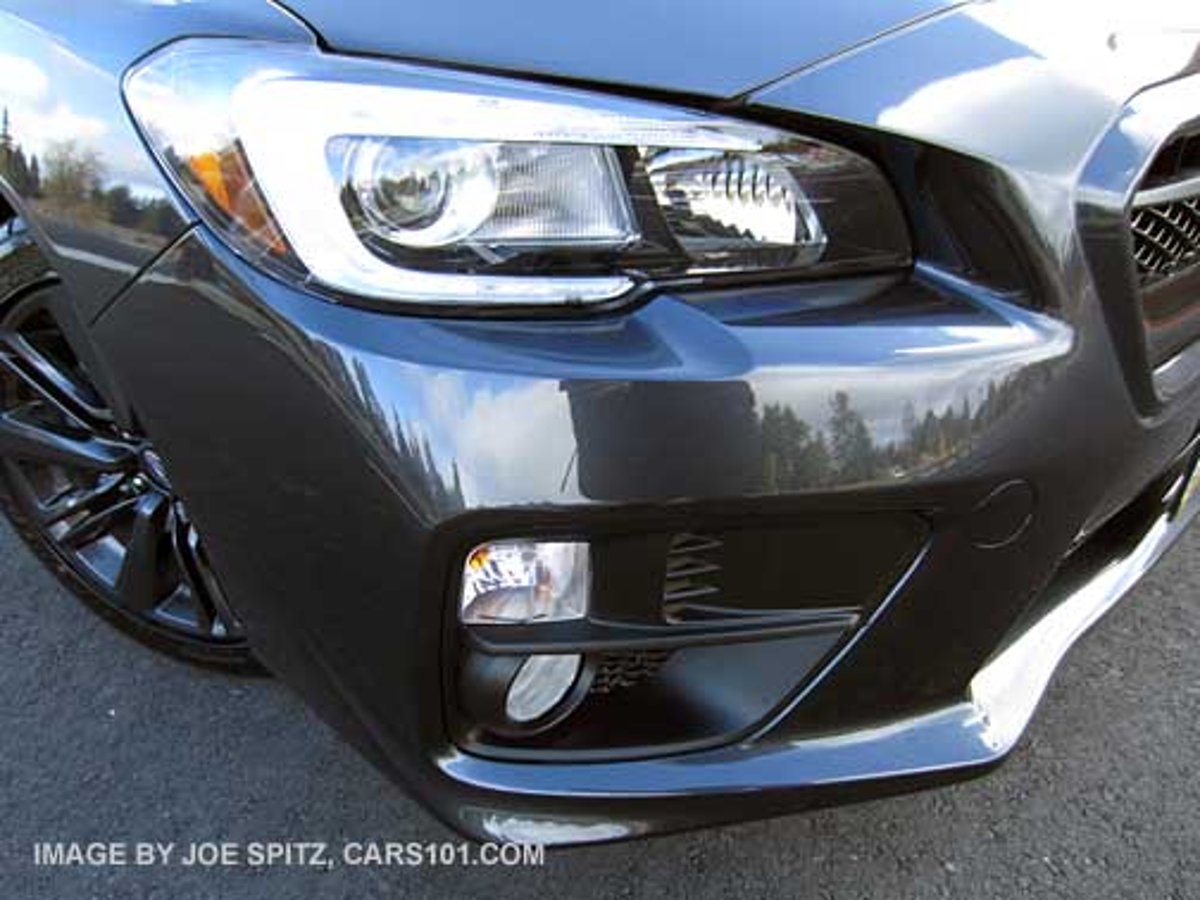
### How far back from the lens is the black bumper vent @ (691,575), in m? Answer in JSON.
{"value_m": 1.34}

### Need depth of the surface at (489,458) from the camera. (Unit: m) Answer in JSON.
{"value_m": 1.26}

### What distance is the fog light bezel from the camera at, in m? Answer in JSON.
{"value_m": 1.39}

### The headlight housing @ (491,182) from the black bumper vent @ (691,575), distance, in m? Answer in JSON.
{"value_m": 0.34}

### how far the fog light bezel @ (496,691) from the surface at (272,470)
(Unit: m) Answer in JSON.
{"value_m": 0.25}

### So how far away from us is the headlight housing in this picture, in m? Answer in JSON.
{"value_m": 1.30}

### how far away is the surface at (775,317) from the surface at (489,458)
(Unit: m) Answer in JSON.
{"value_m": 0.24}

### depth from camera for the surface at (558,441)
(Unit: m) Answer in JSON.
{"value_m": 1.26}

